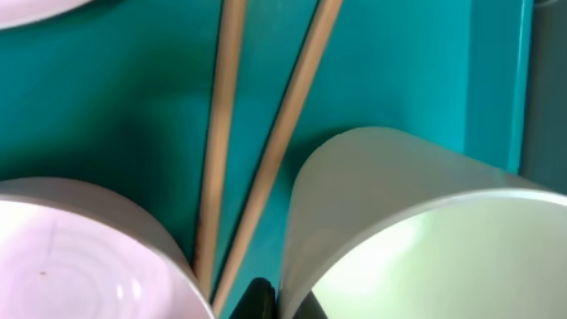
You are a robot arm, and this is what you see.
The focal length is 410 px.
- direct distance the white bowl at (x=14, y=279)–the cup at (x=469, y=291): 15.5 cm
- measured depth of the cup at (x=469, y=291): 12.4 cm
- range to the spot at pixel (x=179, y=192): 15.3 cm
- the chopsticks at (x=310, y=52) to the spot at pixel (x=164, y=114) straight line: 5.6 cm
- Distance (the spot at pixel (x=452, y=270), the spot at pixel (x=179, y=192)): 9.8 cm
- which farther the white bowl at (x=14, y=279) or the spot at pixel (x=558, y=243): the white bowl at (x=14, y=279)
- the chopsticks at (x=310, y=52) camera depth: 14.6 cm
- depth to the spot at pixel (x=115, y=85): 13.8 cm
